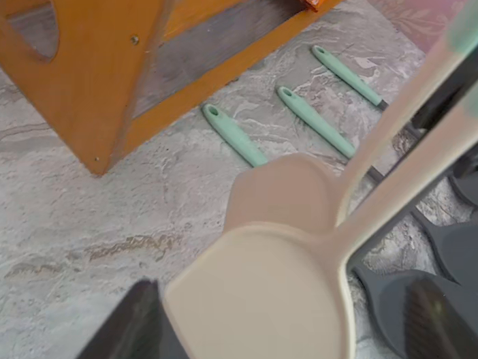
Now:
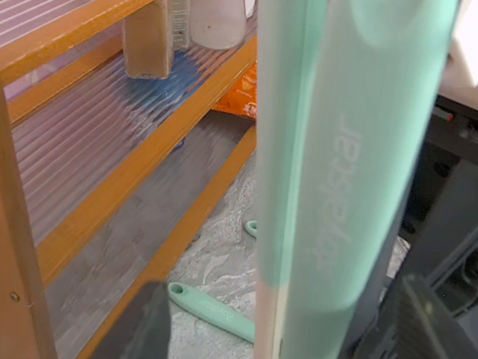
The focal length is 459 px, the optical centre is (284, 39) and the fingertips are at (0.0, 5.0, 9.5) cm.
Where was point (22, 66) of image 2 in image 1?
out of view
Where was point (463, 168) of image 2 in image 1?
out of view
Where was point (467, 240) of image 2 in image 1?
out of view
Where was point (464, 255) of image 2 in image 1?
out of view
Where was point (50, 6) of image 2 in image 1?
out of view
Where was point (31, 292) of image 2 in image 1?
[152, 41]
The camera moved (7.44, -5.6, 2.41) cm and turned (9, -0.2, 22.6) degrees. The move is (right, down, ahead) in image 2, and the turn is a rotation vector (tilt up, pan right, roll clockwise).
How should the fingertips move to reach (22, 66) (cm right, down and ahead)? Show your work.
Same point in image 1: out of view, so can't triangulate
Depth by eye: about 20.8 cm
Right of the camera = (x - centre x) * depth / focal length = (22 - 284) * 20.8 / 459 = -11.9 cm
Down from the camera = (y - centre y) * depth / focal length = (66 - 39) * 20.8 / 459 = 1.2 cm
From the fingertips = (right, down, depth) - fingertips = (-11.9, 1.2, 20.8) - (0.0, 5.0, 9.5) = (-11.9, -3.8, 11.3) cm
Between the fingers? no
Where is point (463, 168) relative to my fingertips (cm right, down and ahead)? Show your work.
Same point in image 1: out of view, so can't triangulate
Depth by eye: about 16.7 cm
Right of the camera: about 6.5 cm
Down from the camera: about 4.4 cm
From the fingertips = (right, down, depth) - fingertips = (6.5, 4.4, 16.7) - (0.0, 5.0, 9.5) = (6.5, -0.6, 7.2) cm
Between the fingers? no
